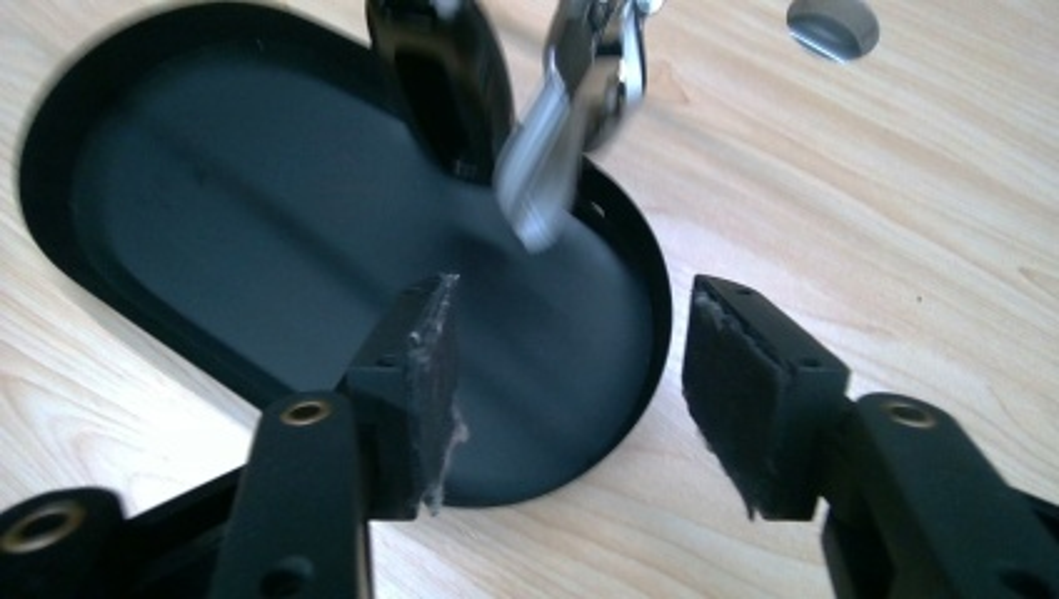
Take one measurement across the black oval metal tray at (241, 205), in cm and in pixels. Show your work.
Actual span: about 30.0 cm
Opposite edges: (51, 92), (647, 400)
Apparent span = sqrt((647 - 51)^2 + (400 - 92)^2) = 671 px
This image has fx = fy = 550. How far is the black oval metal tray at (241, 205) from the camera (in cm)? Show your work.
Distance from the camera = focal length * actual span / apparent span = 550 * 30.0 / 671 = 24.6 cm
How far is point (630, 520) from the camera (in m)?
0.215
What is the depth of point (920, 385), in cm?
23.2
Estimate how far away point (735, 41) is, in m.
0.291
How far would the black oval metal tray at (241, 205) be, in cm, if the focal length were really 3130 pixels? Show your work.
Distance from the camera = focal length * actual span / apparent span = 3130 * 30.0 / 671 = 139.9 cm
